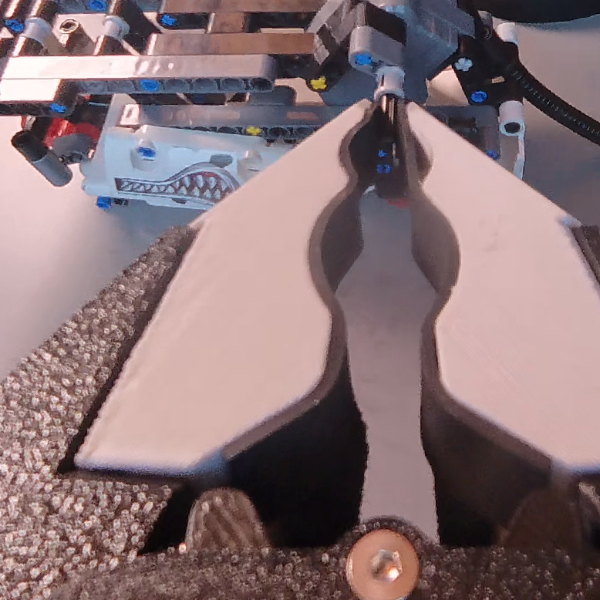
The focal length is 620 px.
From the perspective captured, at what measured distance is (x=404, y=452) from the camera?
0.194m

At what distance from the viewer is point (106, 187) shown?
0.684 feet

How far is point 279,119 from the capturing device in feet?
0.592

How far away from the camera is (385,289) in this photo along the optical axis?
21.2cm

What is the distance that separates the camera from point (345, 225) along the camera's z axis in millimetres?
102
